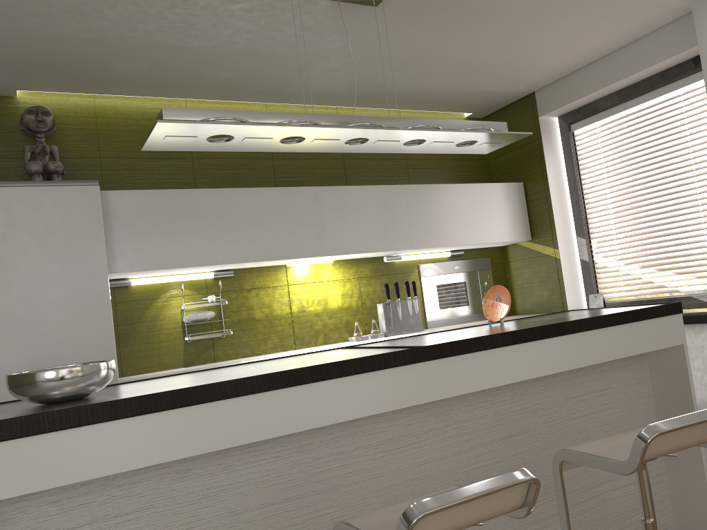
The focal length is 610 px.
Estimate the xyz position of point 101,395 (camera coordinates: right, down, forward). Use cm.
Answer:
(-80, 41, 194)

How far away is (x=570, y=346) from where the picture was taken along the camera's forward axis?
8.25 feet

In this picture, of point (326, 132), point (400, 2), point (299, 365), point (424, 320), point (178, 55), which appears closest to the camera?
point (299, 365)

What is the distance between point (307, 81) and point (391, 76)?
51 cm

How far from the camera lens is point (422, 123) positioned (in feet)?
8.70

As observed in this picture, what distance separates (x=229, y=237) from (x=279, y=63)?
0.99 metres

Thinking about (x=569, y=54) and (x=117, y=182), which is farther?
(x=569, y=54)

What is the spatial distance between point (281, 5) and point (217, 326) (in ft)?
6.11

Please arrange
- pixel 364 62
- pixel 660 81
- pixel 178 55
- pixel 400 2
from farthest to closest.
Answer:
pixel 660 81 → pixel 364 62 → pixel 178 55 → pixel 400 2

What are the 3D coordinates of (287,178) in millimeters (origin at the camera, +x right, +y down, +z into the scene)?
(-432, -567, 4007)

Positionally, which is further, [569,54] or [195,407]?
[569,54]

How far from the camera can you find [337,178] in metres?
4.18

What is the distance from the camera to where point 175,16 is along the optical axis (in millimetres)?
2688

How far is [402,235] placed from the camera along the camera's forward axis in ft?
13.0

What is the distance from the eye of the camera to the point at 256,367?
2.26 metres

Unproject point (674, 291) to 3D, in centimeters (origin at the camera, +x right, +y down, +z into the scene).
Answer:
(198, 16, 377)

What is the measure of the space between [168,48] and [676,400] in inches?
117

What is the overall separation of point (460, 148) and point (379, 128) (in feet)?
2.05

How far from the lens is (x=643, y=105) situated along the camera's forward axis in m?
12.0

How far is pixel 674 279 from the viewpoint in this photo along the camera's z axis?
12.4 feet

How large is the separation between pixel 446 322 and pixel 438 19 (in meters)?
2.17

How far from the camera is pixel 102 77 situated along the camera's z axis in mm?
3213

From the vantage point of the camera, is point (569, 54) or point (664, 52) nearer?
point (664, 52)
